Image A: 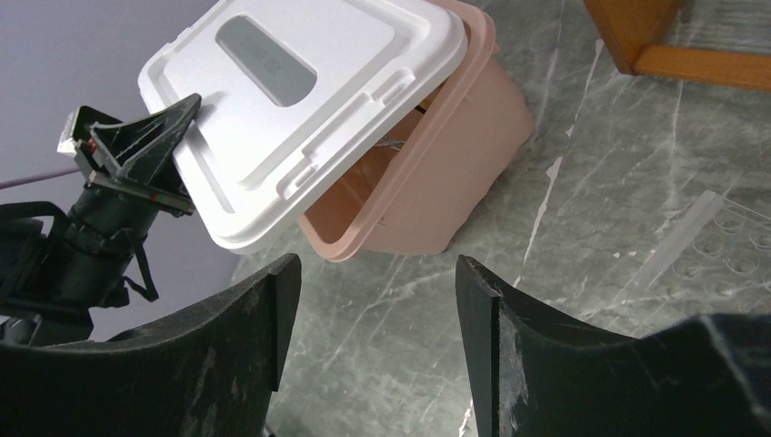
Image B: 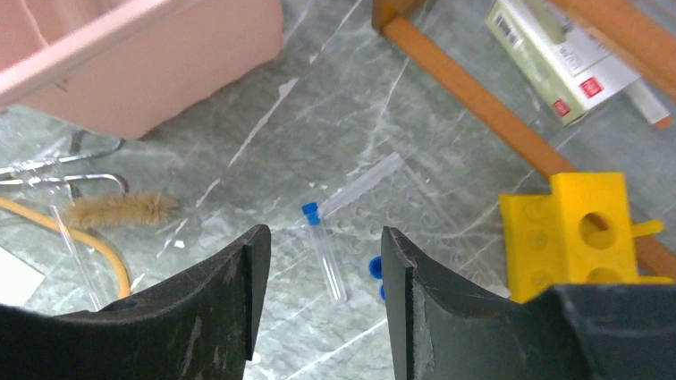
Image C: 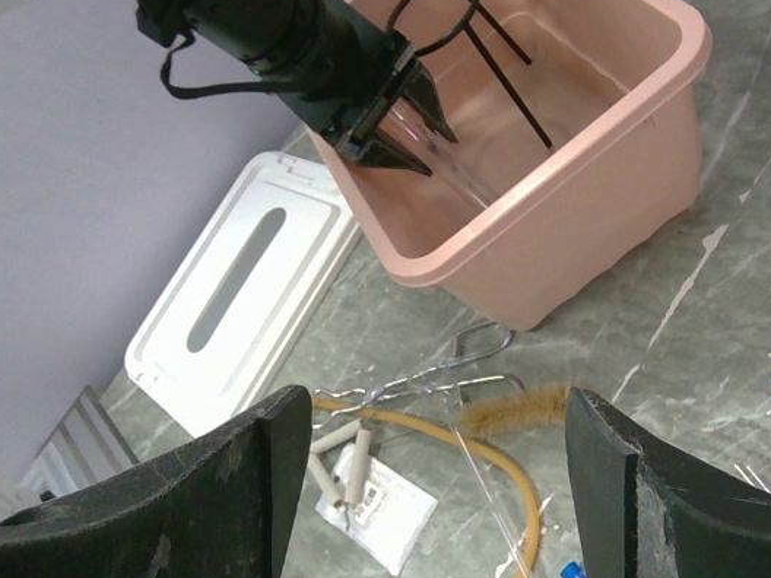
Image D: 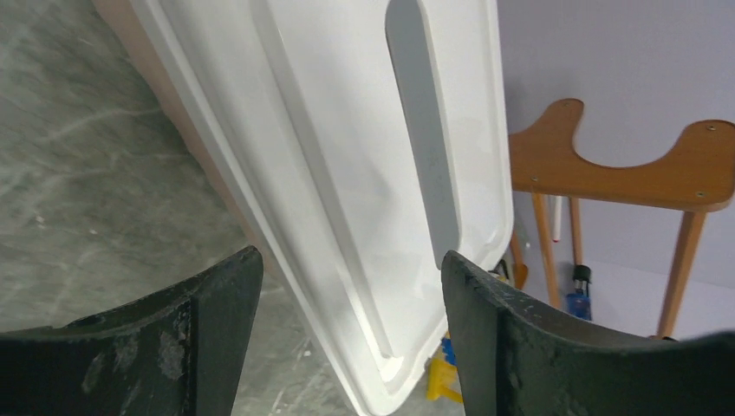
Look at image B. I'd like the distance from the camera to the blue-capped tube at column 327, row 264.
approximately 31.3 centimeters
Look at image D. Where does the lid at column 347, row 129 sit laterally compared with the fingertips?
0.3 centimeters to the left
